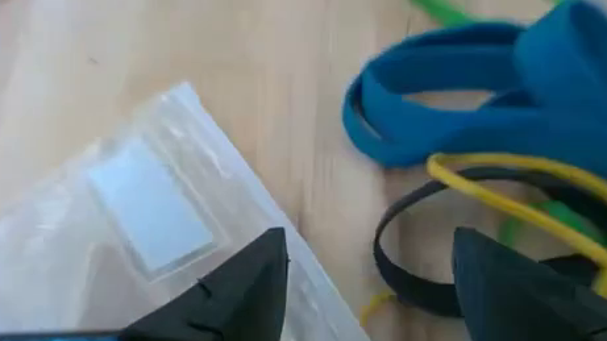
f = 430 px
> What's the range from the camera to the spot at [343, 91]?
152 mm or so.
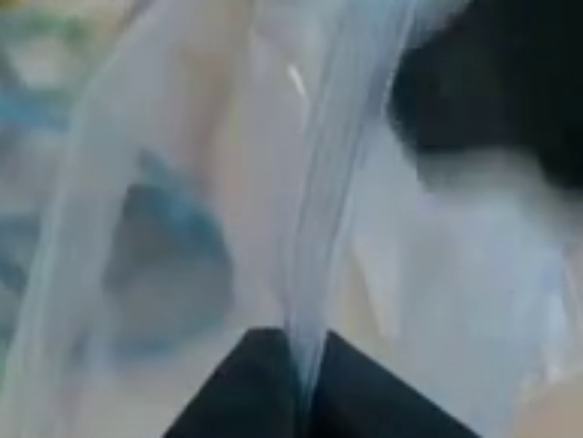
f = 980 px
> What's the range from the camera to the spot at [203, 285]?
223 mm or so.
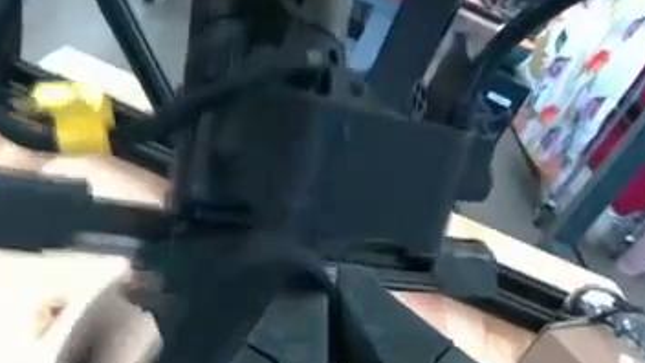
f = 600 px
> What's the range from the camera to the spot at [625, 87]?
2583 mm or so.
